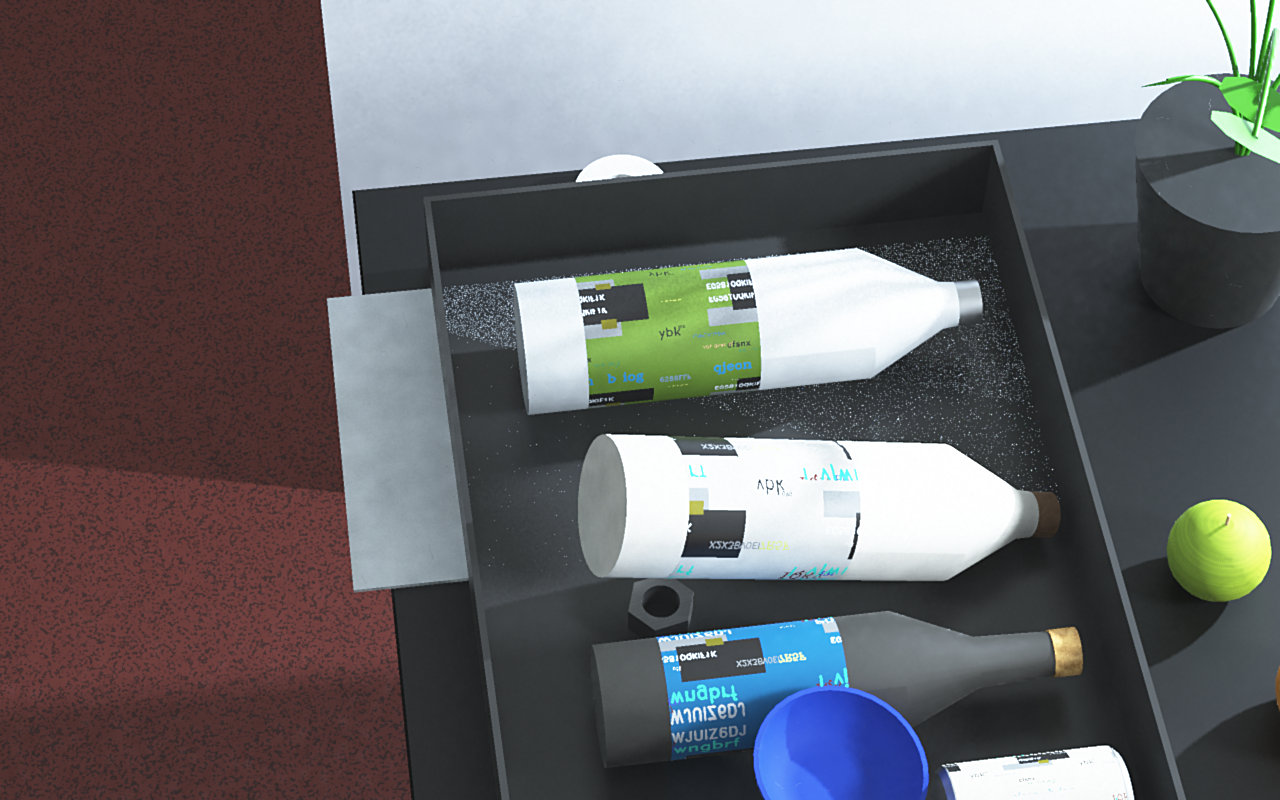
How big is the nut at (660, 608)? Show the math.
Real span: about 4.0 cm
Edges: (629, 608), (692, 608)
Span in the image = 692 - 629 = 63 px
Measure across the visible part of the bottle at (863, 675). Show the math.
Real span: about 30.7 cm
Edges: (594, 707), (1081, 650)
Span in the image = sqrt((1081 - 594)^2 + (707 - 650)^2) = 490 px
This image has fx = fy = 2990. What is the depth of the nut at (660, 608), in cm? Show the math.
Distance from the camera = focal length * real span / span in the image = 2990 * 4.0 / 63 = 189.8 cm
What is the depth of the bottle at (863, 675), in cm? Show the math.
Distance from the camera = focal length * real span / span in the image = 2990 * 30.7 / 490 = 187.3 cm
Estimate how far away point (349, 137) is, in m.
2.507
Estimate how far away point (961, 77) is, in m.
2.548
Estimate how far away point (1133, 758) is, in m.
1.864
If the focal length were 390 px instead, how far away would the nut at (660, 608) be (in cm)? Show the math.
Distance from the camera = focal length * real span / span in the image = 390 * 4.0 / 63 = 24.8 cm
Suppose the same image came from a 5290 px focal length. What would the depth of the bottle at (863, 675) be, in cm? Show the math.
Distance from the camera = focal length * real span / span in the image = 5290 * 30.7 / 490 = 331.4 cm
